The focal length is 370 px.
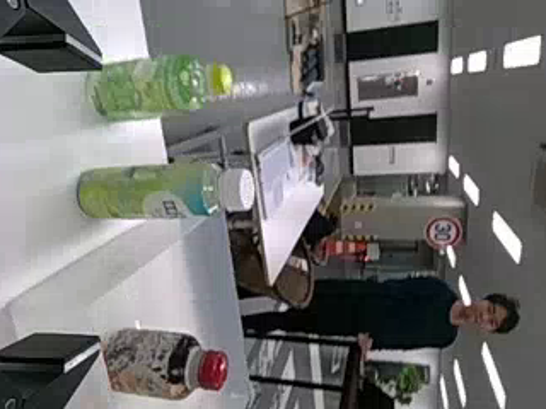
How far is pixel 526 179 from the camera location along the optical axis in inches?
164.89

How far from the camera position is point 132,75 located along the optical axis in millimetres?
380

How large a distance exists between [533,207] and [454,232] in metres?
0.923

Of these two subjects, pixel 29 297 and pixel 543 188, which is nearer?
pixel 29 297

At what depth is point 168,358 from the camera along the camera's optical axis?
1.208ft

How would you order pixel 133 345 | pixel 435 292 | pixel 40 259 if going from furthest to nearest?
1. pixel 435 292
2. pixel 133 345
3. pixel 40 259

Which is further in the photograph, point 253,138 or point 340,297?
point 340,297

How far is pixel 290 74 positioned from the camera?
4580 mm

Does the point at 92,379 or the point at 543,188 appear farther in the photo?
the point at 543,188

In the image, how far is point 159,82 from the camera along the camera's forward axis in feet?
1.218

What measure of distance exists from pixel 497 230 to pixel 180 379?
576.6cm

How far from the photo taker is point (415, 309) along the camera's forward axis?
6.444 feet

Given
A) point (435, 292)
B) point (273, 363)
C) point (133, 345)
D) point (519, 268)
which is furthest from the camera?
point (519, 268)

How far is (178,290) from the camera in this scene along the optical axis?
556mm

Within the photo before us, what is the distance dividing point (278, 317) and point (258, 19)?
2888 millimetres

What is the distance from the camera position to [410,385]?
7.598 metres

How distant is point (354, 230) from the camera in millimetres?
8210

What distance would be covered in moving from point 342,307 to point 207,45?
206.3cm

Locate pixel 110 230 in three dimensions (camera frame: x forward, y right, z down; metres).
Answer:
(0.432, -0.190, 0.031)

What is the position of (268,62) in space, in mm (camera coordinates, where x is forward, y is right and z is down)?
(3911, -44, -1516)

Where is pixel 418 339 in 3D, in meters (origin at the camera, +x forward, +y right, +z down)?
(1.989, 0.793, 0.739)

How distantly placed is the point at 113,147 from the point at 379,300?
1.872 metres

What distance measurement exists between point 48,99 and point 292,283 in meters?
1.478
